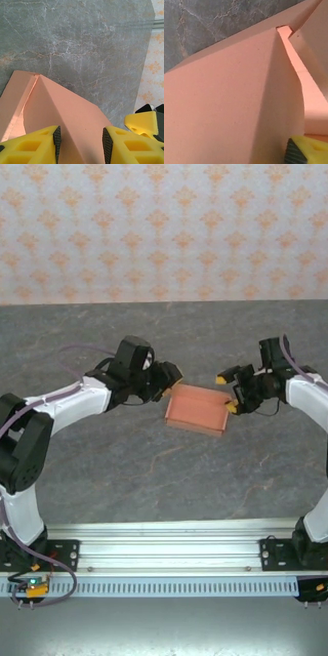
Q1. Relative to the camera, is the spot at pixel <195, 9> farther off than the spot at pixel <216, 67>?
a: No b: Yes
A1. b

Q2. From where the camera sits, does the spot at pixel <282, 160> lie nearer than the spot at pixel <215, 15>?
a: No b: Yes
A2. b

Q3. How far does the camera sit from the paper box at <226, 95>?
a: 5.5 cm b: 2.7 cm c: 11.4 cm d: 23.4 cm
A3. c

Q4. What distance separates the spot at pixel <165, 160> from the camera?
a: 13.5 cm b: 6.4 cm
A4. a

Q5. Check if the spot at pixel <218, 57> is closer to camera than the spot at pixel <175, 82>.
a: Yes b: No
A5. a

